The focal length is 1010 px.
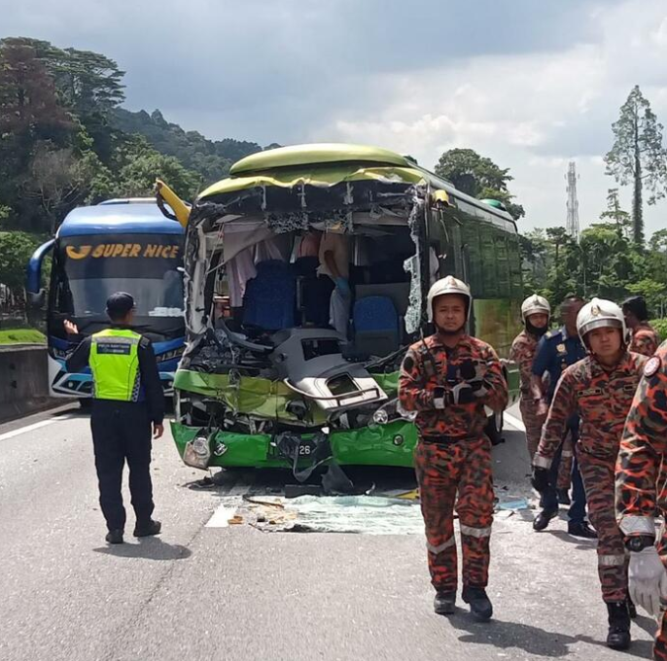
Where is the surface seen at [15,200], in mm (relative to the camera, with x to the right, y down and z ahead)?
(-24312, -9910, 77062)

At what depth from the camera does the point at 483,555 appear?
5660 millimetres

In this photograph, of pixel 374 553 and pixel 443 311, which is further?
pixel 374 553

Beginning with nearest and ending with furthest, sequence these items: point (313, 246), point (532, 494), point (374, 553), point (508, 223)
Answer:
point (374, 553)
point (532, 494)
point (313, 246)
point (508, 223)

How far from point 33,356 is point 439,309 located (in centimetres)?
1351

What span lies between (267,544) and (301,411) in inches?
88.2

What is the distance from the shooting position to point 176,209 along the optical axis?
10.6 meters

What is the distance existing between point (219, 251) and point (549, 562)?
521 centimetres

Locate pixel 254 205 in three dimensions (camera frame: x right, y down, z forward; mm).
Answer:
(-755, -1190, 9617)

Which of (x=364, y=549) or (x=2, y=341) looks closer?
(x=364, y=549)

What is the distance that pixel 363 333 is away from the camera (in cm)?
1059

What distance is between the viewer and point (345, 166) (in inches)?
378

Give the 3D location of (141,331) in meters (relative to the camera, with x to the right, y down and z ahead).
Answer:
(-3.03, 0.02, 15.94)

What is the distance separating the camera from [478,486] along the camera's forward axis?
5.68m

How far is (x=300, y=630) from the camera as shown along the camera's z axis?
5441mm

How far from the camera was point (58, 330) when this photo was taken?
1627cm

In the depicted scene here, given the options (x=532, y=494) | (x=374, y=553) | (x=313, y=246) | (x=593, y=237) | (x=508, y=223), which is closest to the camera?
(x=374, y=553)

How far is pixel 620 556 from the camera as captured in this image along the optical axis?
17.6 feet

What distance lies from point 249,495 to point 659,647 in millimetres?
6321

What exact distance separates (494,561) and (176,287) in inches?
403

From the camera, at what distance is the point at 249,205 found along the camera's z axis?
31.6 feet

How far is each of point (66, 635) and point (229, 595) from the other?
42.5 inches

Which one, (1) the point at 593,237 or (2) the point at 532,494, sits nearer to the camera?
(2) the point at 532,494
